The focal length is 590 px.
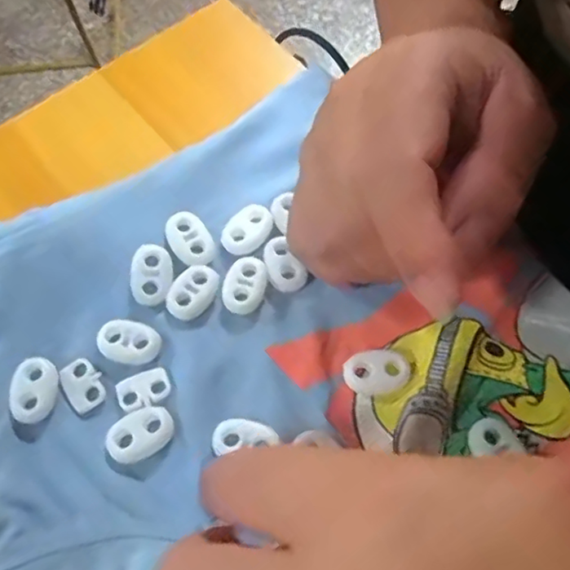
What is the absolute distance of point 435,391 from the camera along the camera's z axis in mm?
196

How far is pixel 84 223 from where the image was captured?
220mm

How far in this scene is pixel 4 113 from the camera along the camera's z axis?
102.0 centimetres

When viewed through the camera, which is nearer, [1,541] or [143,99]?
[1,541]

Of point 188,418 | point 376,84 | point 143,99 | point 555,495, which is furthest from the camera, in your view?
point 143,99

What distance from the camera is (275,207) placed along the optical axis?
9.09 inches

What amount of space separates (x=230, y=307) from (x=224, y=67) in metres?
0.16

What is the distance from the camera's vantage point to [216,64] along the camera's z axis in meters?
0.31

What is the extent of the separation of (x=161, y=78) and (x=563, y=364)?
22.6 cm

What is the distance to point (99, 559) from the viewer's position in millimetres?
177

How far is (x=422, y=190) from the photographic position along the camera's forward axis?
154 mm

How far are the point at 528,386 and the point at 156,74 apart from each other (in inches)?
8.79

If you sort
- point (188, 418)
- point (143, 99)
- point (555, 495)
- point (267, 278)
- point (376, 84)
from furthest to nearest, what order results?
1. point (143, 99)
2. point (267, 278)
3. point (188, 418)
4. point (376, 84)
5. point (555, 495)

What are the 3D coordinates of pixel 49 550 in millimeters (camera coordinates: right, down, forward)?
(-72, 81, 176)

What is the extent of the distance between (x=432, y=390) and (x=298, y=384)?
1.77 inches

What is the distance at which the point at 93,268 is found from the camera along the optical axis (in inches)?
8.58

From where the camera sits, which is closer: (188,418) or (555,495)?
(555,495)

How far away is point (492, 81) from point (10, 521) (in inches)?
7.78

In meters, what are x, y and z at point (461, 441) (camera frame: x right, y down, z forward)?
(0.058, 0.052, 0.195)

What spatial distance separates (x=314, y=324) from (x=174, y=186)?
0.253 ft

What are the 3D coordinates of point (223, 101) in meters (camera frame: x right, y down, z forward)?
(-0.035, -0.102, 0.333)

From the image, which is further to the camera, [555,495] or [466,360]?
[466,360]

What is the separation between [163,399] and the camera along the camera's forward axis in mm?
199
